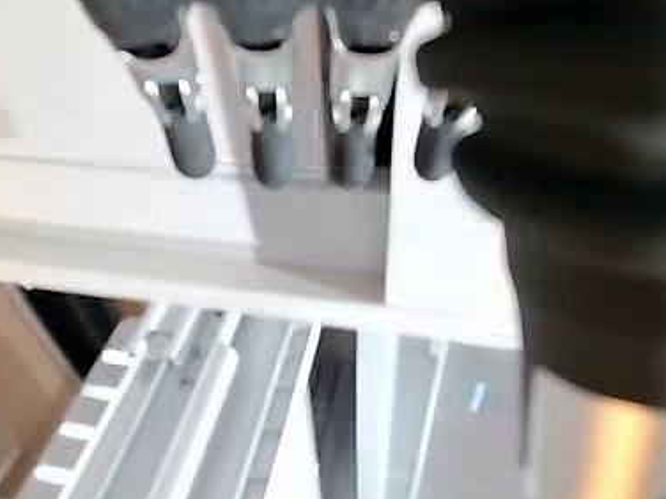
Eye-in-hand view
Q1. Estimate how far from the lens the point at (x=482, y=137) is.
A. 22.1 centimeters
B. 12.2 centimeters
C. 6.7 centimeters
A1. C. 6.7 centimeters

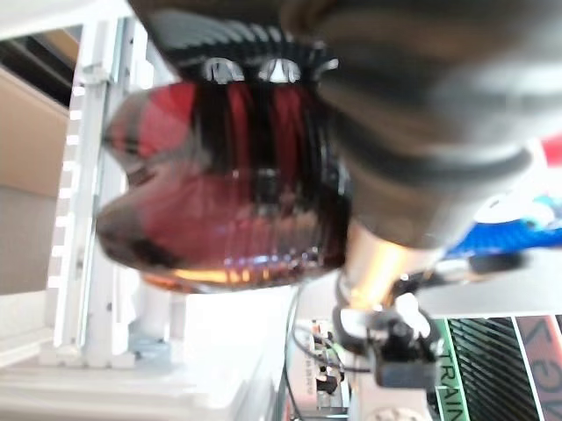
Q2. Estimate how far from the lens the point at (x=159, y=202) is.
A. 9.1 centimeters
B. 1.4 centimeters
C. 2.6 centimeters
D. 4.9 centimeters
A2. A. 9.1 centimeters

